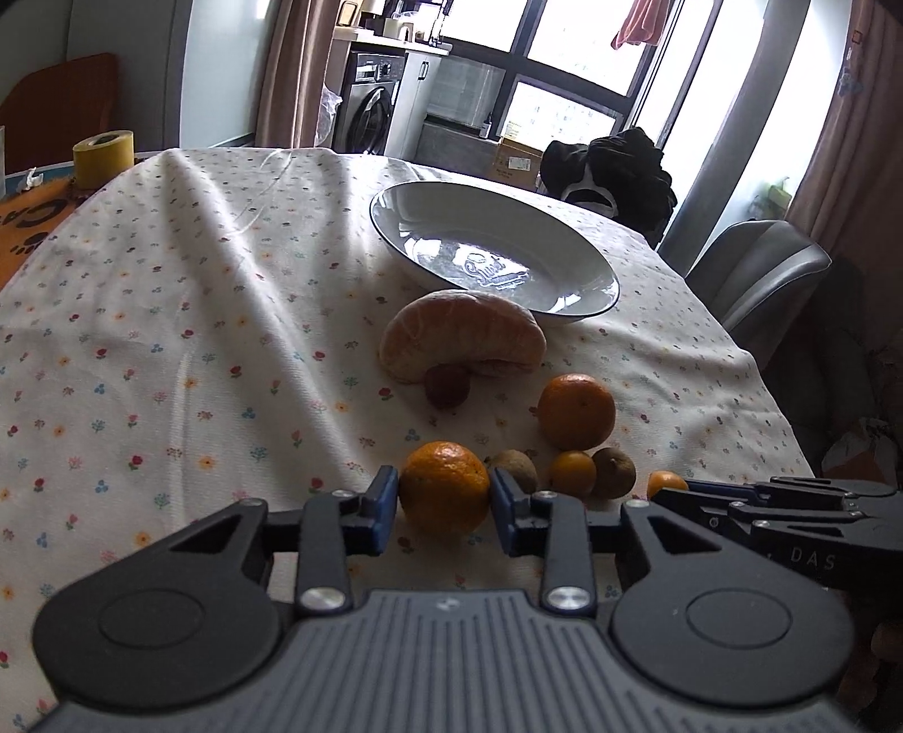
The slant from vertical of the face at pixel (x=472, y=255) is 88 degrees.
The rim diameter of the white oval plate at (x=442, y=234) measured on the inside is 198 mm.
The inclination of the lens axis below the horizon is 42 degrees.
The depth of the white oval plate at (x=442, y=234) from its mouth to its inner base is 33 mm.
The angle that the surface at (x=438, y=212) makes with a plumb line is 57 degrees.
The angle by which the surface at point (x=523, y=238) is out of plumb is 61 degrees.
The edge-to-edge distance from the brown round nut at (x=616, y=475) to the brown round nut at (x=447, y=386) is 75 mm.
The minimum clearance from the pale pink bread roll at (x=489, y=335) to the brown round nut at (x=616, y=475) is 59 mm.
